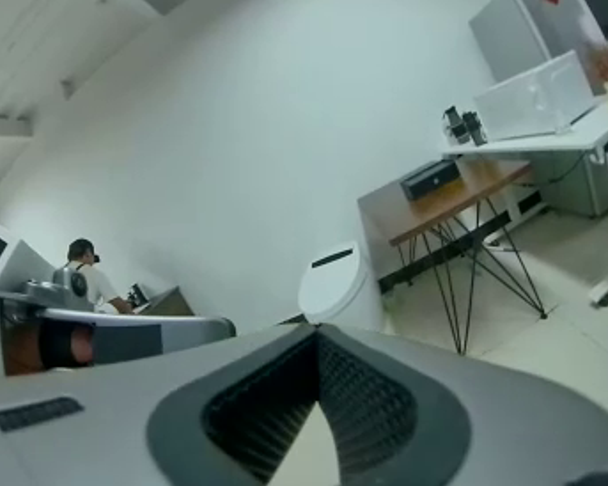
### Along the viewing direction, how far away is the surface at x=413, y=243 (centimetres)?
177 centimetres from the camera.

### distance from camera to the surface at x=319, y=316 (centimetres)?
135 centimetres.

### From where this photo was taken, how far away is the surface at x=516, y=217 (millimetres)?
It's roughly 1598 millimetres from the lens.

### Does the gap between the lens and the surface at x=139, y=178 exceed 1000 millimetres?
yes

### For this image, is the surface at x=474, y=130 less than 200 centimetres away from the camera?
yes

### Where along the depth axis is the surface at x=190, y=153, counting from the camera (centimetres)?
The surface at x=190, y=153 sits about 181 centimetres away.

